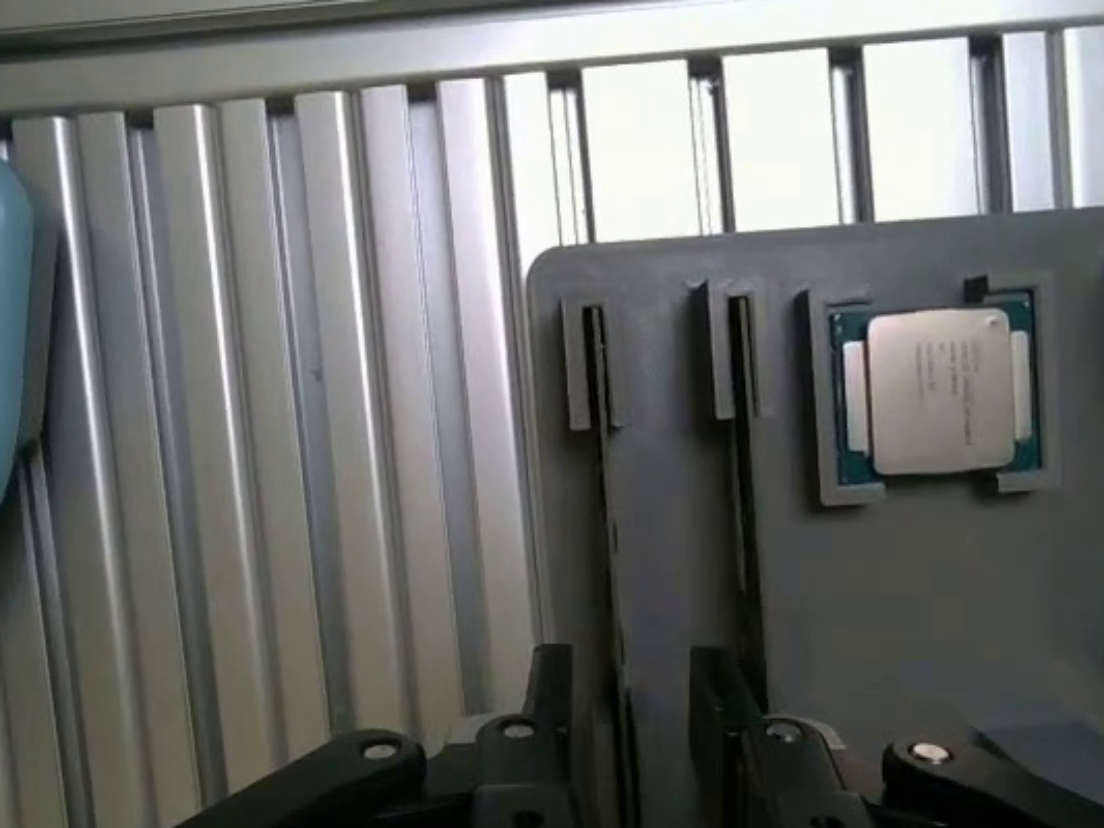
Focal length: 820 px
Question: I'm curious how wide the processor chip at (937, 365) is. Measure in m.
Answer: 0.038 m

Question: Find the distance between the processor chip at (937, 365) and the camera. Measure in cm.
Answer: 21.2 cm

